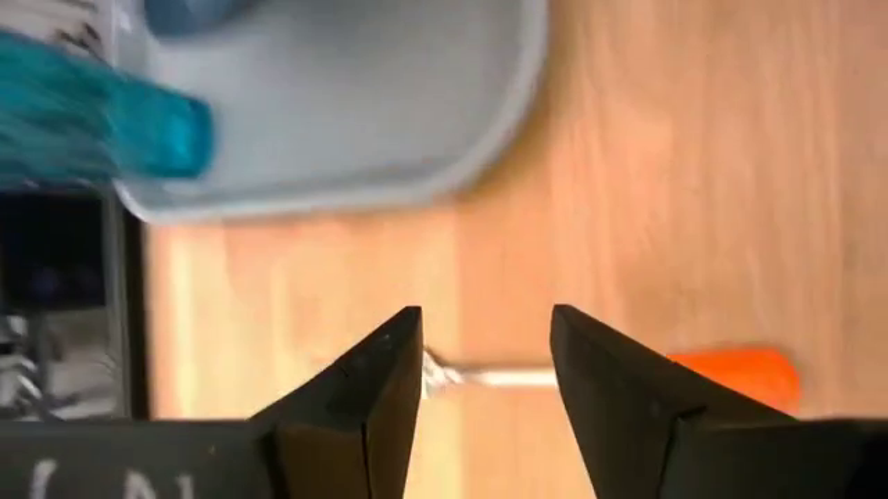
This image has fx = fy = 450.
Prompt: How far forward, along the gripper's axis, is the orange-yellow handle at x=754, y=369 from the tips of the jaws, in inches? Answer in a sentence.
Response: The remaining forward travel before the fingers are even with the orange-yellow handle at x=754, y=369 is 1.3 inches.

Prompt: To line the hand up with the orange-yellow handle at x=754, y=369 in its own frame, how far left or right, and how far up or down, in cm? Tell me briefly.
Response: Go 9.5 centimetres right and 3.4 centimetres down.

